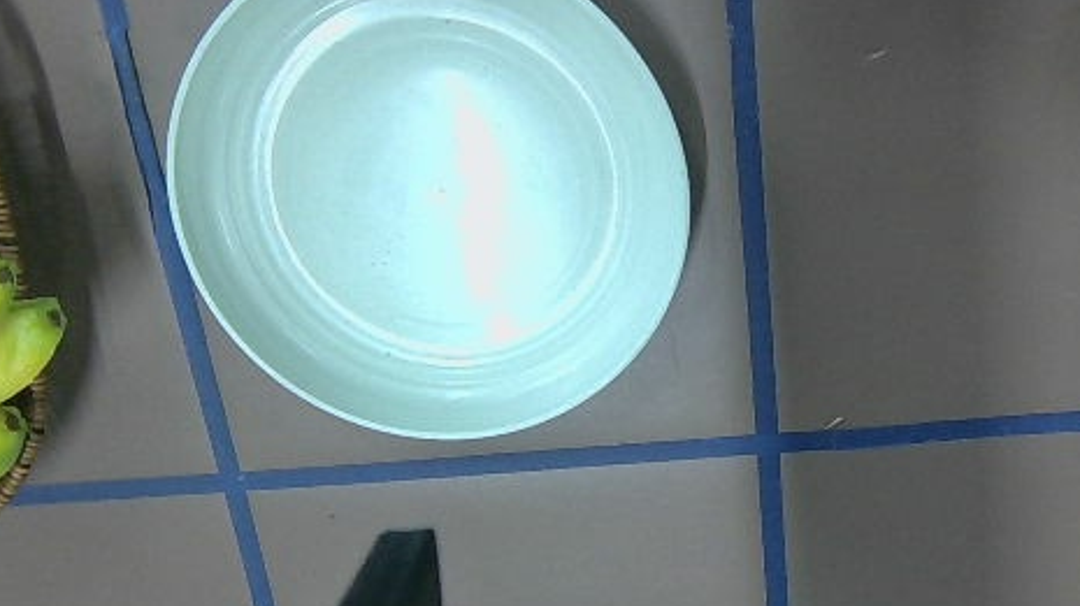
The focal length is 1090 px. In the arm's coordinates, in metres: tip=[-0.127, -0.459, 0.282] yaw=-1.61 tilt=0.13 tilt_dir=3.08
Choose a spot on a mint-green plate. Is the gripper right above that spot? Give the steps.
Mint-green plate: at (428, 186)
Going straight down, the gripper lands at: (733, 146)
Gap right in the picture ≈ -0.120 m
Gap up in the picture ≈ -0.013 m
Picture right, in the arm's axes = (cos(yaw), sin(yaw)) = (cos(-1.61), sin(-1.61)) = (-0.039, -0.999)
Picture up, in the arm's axes = (-sin(yaw), cos(yaw)) = (0.999, -0.039)
Move = gap right × picture right + gap up × picture up = -0.120 × (-0.039, -0.999) + (-0.013) × (0.999, -0.039) = (-0.008, 0.120) m
Target = tip + move = (-0.127, -0.459) + (-0.008, 0.120) = (-0.135, -0.339) m
Length of the move = √((-0.008)² + 0.120²) = 0.120 m
Lined up (within 0.02 m)? 0.120 ≥ 0.02, so no
